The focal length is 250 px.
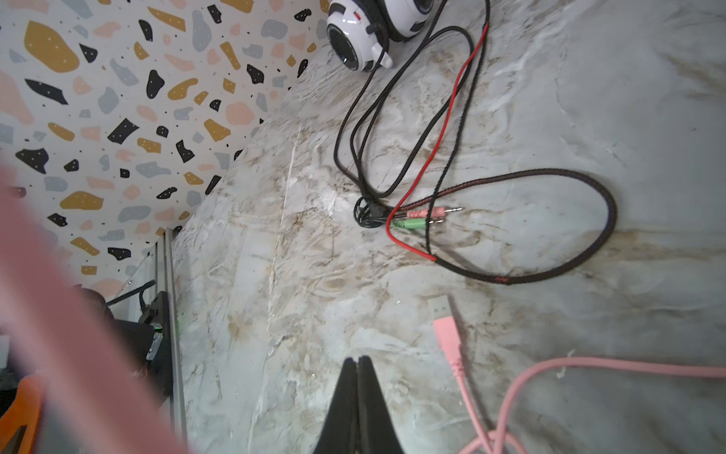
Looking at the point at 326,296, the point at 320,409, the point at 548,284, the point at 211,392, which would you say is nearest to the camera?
the point at 548,284

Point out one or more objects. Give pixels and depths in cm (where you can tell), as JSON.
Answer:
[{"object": "pink plug", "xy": [447, 334], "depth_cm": 18.1}, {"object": "pink cable", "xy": [609, 363]}]

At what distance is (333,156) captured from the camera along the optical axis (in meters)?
0.357

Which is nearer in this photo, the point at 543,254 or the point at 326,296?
the point at 543,254

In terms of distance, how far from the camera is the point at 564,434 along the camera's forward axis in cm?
13.3

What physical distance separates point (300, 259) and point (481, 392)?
21.5cm

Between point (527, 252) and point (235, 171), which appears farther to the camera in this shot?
point (235, 171)

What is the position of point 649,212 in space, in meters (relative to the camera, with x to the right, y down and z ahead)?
(0.176, -0.007, 0.153)

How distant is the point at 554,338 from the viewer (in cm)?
15.2

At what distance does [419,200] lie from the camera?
0.782ft

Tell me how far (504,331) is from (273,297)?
239mm

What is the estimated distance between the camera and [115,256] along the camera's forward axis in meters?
0.592

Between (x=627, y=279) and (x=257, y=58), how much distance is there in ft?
2.289

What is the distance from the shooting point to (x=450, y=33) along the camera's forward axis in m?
0.337

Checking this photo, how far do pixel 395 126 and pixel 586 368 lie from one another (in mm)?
270

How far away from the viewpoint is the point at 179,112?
54.9 cm

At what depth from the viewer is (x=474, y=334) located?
17.5 centimetres

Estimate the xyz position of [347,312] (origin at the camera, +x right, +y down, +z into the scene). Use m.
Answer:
(-0.009, 0.077, 0.239)
